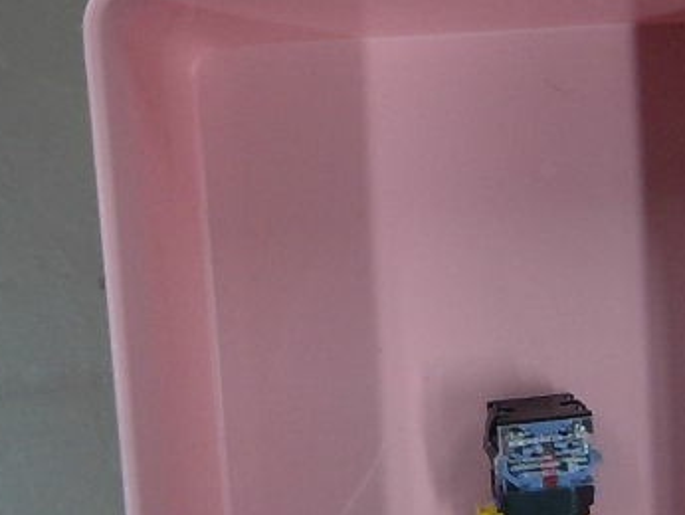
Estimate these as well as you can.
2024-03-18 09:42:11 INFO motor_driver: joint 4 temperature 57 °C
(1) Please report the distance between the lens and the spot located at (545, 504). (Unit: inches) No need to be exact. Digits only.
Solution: 12
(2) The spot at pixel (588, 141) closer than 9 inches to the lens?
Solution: No
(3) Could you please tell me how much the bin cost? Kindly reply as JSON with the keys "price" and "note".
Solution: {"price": null, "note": "The price can't be told from the photo."}
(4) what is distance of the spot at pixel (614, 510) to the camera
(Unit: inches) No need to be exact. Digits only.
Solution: 13
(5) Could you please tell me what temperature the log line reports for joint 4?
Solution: 57 °C
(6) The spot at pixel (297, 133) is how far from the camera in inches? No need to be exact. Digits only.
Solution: 13
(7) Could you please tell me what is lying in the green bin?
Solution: The bin is actually pink, and a small black and blue object is lying in it.
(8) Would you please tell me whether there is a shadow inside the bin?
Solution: Yes, there are shadows inside the bin.
